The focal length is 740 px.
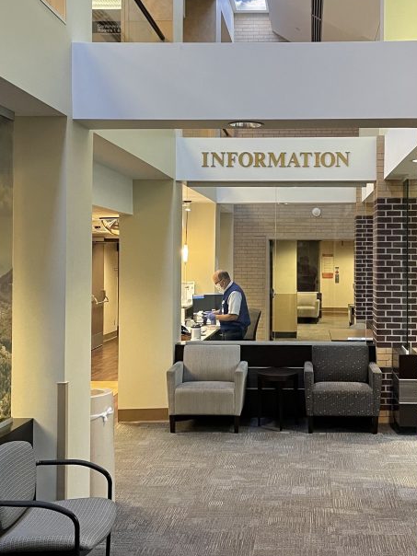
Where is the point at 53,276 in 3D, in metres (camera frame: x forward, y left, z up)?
(4.43, 0.91, 0.01)

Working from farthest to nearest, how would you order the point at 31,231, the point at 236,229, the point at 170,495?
the point at 236,229 → the point at 170,495 → the point at 31,231

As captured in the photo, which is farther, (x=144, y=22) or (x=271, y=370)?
(x=271, y=370)

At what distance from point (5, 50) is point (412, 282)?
5647 mm

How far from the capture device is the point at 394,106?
171 inches

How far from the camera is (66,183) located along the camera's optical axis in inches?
175

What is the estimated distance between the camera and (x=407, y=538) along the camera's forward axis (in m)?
4.68

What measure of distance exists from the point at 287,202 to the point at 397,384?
6.01 m

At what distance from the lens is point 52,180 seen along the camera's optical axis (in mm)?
4425

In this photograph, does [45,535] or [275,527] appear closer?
[45,535]

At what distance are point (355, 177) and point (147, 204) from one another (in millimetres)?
2548

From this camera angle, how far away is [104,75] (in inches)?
178

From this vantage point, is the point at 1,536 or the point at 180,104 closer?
the point at 1,536

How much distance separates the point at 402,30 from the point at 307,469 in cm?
439

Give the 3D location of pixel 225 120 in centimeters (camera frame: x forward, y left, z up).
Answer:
(452, -10, 98)

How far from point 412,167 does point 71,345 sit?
4.27 m

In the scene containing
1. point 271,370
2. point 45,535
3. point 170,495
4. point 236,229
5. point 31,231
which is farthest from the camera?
point 236,229

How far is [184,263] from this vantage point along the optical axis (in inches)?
554

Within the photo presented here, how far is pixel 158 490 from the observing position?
579 cm

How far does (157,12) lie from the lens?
7442mm

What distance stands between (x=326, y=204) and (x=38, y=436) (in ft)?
33.7

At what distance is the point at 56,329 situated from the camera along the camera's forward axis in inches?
175

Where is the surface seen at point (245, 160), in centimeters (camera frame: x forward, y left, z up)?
(888, -45, 142)
